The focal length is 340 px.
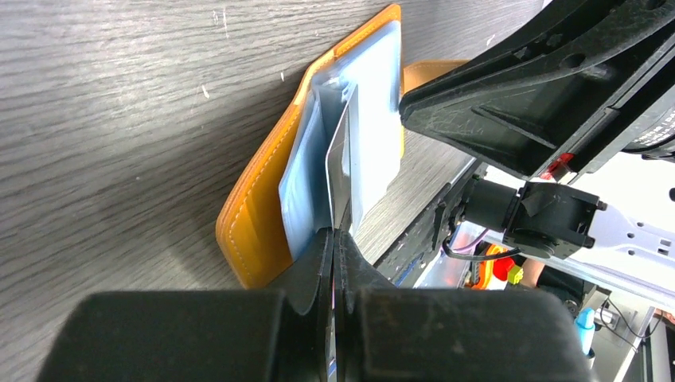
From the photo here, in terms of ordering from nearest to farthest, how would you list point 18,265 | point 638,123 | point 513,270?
point 18,265
point 638,123
point 513,270

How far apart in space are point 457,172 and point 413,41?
0.820 ft

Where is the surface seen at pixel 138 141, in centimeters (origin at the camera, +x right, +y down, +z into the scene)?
(-5.6, -1.4, 9.5)

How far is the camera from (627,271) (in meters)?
0.371

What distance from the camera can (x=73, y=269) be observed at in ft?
0.303

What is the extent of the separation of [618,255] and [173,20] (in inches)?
17.96

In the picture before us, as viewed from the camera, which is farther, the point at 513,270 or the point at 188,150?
the point at 513,270

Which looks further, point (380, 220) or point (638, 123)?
point (380, 220)

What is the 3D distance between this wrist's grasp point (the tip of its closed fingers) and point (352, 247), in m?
0.035

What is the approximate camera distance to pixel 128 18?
3.29 inches

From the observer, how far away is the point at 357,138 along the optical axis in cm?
15.3

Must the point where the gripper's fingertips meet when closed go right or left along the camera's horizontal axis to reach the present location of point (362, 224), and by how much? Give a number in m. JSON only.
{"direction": "right", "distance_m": 0.021}

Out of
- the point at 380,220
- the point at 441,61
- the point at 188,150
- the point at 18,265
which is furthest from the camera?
the point at 380,220

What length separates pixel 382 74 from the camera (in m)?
0.174

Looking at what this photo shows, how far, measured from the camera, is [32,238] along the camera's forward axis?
82 millimetres

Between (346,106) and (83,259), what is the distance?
3.90 inches

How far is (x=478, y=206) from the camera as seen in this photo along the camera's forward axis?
1.476 feet

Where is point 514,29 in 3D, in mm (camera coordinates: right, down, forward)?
(224, -206, 432)

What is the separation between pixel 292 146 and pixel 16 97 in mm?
70

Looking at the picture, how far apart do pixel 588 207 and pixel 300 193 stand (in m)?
0.408

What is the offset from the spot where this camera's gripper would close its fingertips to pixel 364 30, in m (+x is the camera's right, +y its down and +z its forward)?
(0.016, -0.095, 0.013)

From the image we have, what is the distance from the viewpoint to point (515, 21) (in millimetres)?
422

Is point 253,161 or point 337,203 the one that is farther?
point 337,203

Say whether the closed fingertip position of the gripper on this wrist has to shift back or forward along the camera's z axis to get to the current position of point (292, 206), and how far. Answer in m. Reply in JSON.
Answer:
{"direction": "back", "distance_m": 0.041}

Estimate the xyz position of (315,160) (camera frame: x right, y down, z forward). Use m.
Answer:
(-0.008, -0.011, 0.123)

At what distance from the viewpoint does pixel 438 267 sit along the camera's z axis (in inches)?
20.25

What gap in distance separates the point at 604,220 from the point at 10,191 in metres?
0.480
